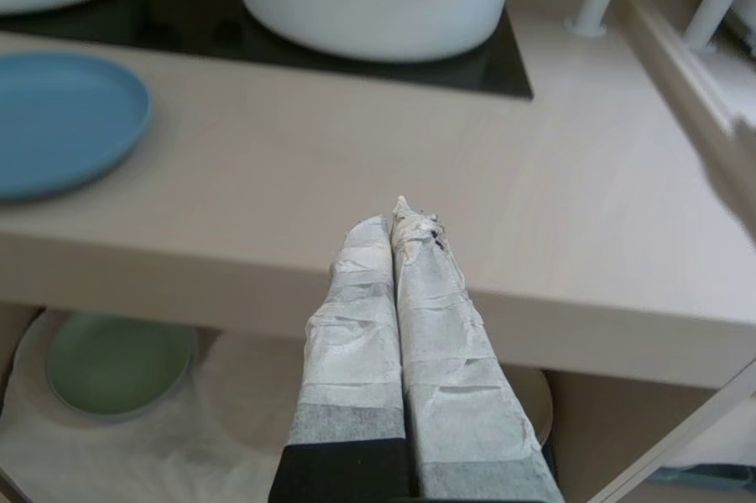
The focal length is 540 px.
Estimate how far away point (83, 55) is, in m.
0.48
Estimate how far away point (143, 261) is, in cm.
37.1
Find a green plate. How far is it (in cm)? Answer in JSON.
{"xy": [118, 359], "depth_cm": 78.0}
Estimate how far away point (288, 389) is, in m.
0.77
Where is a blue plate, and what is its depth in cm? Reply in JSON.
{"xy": [10, 128], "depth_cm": 43.8}
